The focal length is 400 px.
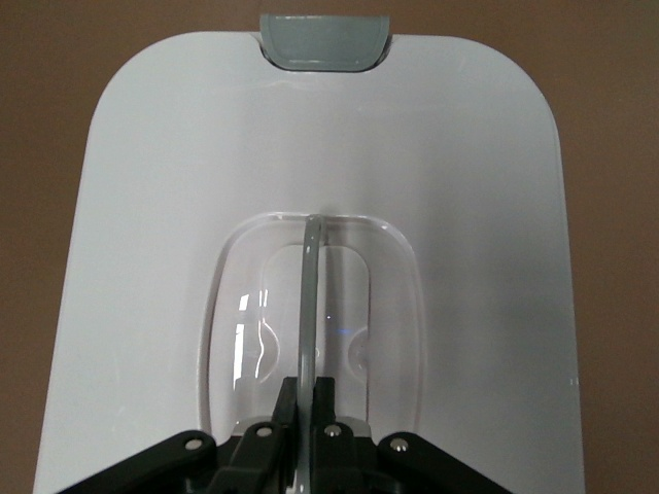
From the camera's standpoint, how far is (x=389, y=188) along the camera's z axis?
0.652ft

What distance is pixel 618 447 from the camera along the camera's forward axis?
0.318 m

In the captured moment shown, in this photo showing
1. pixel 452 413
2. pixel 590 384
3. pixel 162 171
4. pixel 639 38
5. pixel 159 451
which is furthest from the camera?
pixel 639 38

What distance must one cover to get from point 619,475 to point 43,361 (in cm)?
46.7

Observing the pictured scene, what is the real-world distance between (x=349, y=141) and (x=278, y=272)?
0.250 ft

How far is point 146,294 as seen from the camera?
18.4cm

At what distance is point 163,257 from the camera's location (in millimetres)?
189

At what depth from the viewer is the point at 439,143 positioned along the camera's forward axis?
203 millimetres

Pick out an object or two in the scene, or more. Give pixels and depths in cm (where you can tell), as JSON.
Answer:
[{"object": "white lid", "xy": [186, 185], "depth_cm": 19.9}, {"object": "clear handle", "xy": [310, 298]}]

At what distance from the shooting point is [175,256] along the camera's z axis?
19.0cm

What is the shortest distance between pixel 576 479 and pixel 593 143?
307 mm

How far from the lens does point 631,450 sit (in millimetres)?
317

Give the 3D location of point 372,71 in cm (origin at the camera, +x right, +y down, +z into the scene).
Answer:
(2.1, -9.7, 21.3)

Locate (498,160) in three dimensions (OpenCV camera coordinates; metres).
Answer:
(0.084, -0.046, 0.200)

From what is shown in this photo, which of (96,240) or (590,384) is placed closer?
(96,240)

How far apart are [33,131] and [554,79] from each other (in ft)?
1.579

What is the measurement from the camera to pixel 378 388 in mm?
178

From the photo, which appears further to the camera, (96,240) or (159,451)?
(96,240)
